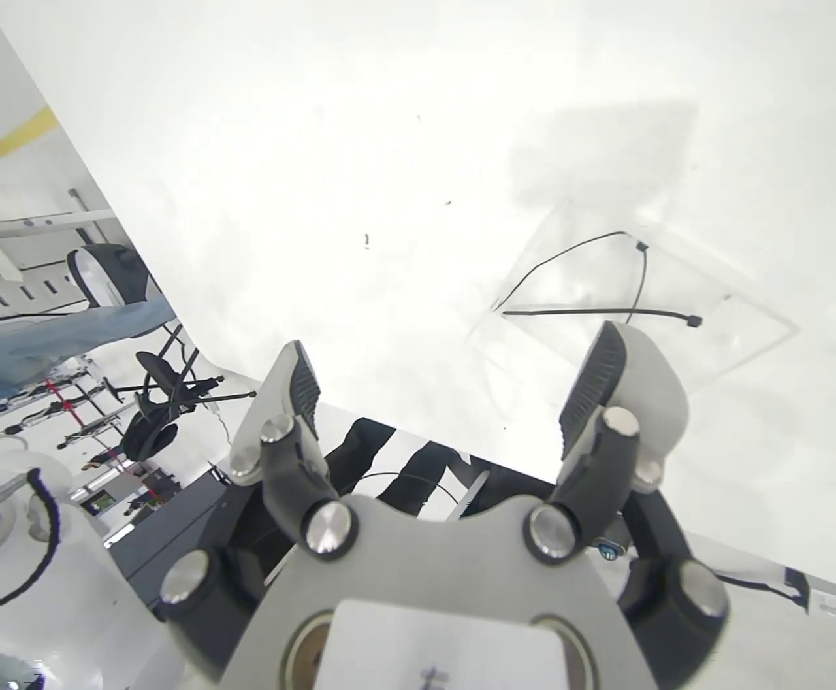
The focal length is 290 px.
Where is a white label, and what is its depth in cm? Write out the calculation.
Location: (379, 645)
Opposite edges: (326, 644), (562, 644)
Size in pixels = 562 - 326 = 236 px
Actual size ≈ 3.5 cm
Distance from the camera = focal length · actual size / size in pixels = 290 · 3.5 / 236 = 4.3 cm
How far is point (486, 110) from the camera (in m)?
0.15
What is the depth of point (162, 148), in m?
0.29
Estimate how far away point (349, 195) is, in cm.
21.1
